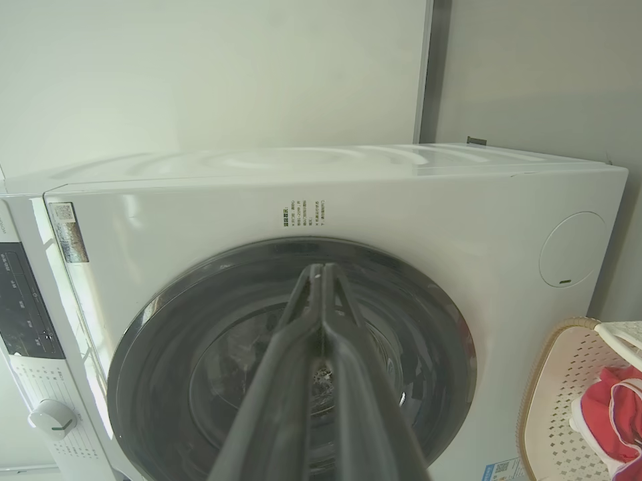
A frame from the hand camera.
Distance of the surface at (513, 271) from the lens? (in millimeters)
Looks like 429 millimeters.
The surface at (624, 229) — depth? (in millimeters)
Around 444 millimeters.
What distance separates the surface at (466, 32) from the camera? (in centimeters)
The surface at (466, 32) sits about 84 centimeters away.
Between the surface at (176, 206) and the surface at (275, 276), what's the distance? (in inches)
My estimate is 5 inches.
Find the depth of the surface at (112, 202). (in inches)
The surface at (112, 202) sits about 14 inches away.
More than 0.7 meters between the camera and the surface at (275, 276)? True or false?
false
